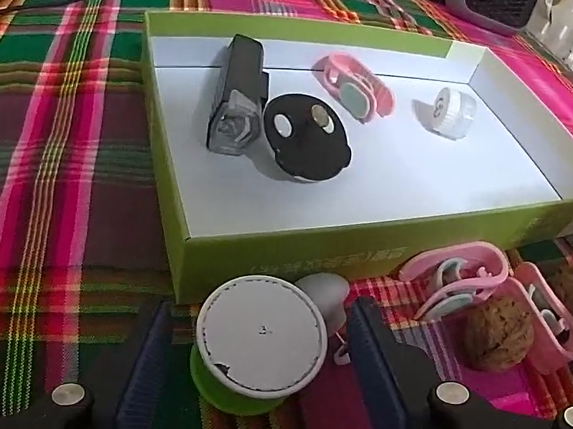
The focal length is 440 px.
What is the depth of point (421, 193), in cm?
20.6
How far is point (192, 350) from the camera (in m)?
0.122
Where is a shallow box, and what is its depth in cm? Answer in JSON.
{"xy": [515, 182], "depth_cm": 23.1}
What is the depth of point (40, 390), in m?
0.111
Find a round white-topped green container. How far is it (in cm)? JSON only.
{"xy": [260, 334], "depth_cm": 10.8}
